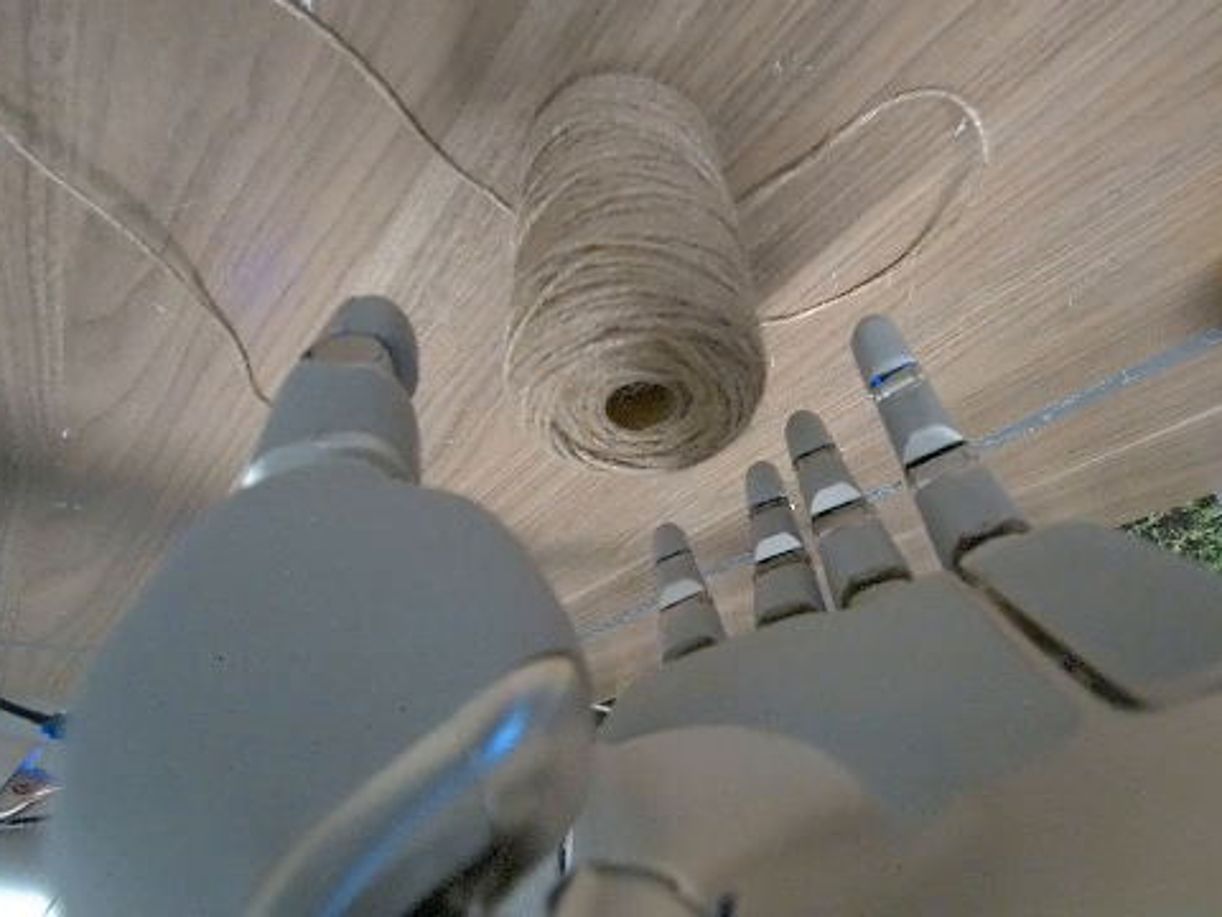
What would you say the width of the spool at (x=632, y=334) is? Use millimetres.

60

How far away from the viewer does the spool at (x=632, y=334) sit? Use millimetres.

129

